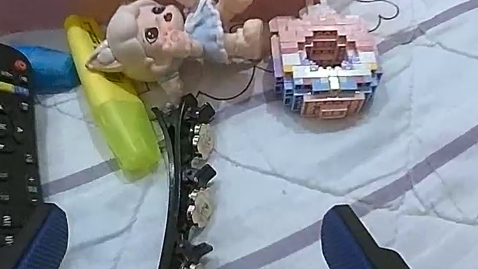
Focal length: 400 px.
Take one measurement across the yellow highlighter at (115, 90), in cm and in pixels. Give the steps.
Actual size ≈ 2.3 cm
Edges: (89, 104), (131, 82)
Size in the image = √((131 - 89)² + (104 - 82)²) = 47 px
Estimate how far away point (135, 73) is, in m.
0.184
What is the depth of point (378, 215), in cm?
14.3
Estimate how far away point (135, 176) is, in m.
0.173
